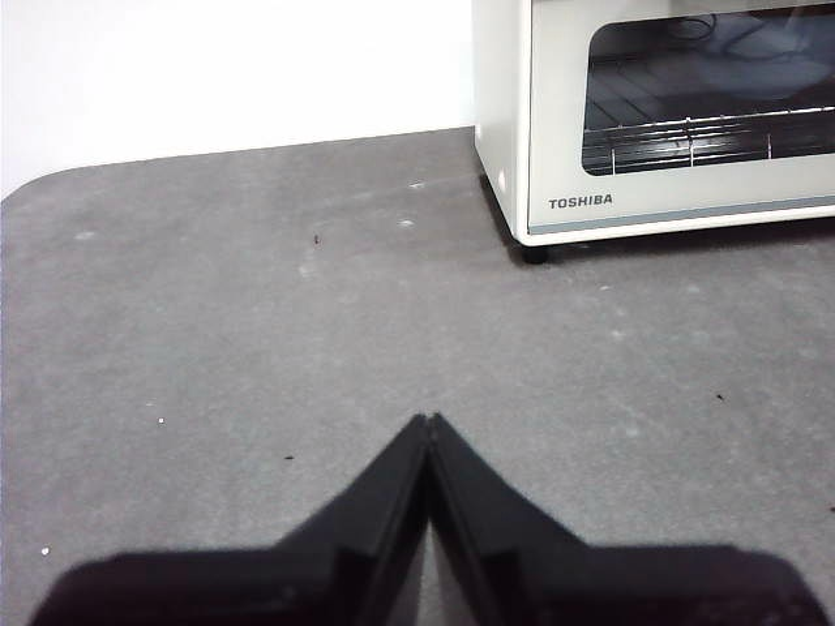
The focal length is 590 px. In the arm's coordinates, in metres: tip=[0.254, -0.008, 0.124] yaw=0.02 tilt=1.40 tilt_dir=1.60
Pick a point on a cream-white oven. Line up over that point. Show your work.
Cream-white oven: pixel (692, 133)
Going straight down, the gripper lands: below the picture
Error right in the picture ≈ 0.163 m
Error up in the picture ≈ 0.269 m
Picture right, in the arm's axes = (cos(yaw), sin(yaw)) = (cos(0.02), sin(0.02)) = (1.000, 0.020)
Picture up, in the arm's axes = (-sin(yaw), cos(yaw)) = (-0.020, 1.000)
Move = error right × picture right + error up × picture up = 0.163 × (1.000, 0.020) + 0.269 × (-0.020, 1.000) = (0.158, 0.272) m
Target = tip + move = (0.254, -0.008) + (0.158, 0.272) = (0.412, 0.264) m
Length of the move = √(0.158² + 0.272²) = 0.315 m
Lined up already (within 0.02 m)? 0.315 ≥ 0.02, so no
